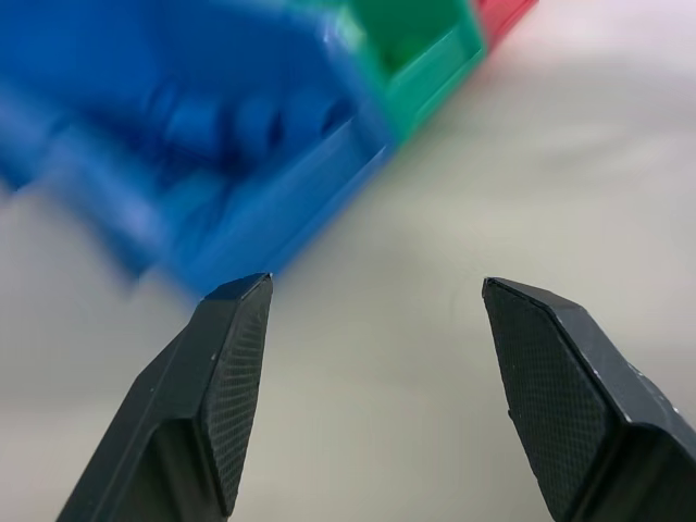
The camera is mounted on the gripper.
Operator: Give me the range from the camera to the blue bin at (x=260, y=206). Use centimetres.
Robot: roughly 15.6 centimetres
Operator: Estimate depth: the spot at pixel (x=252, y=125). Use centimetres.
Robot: roughly 21.6 centimetres
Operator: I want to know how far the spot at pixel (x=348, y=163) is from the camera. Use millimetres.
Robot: roughly 186 millimetres
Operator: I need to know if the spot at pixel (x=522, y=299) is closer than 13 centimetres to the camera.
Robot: yes
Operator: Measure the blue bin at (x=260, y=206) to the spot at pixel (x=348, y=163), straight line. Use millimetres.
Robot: roughly 49 millimetres
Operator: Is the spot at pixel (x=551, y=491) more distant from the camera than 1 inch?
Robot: yes
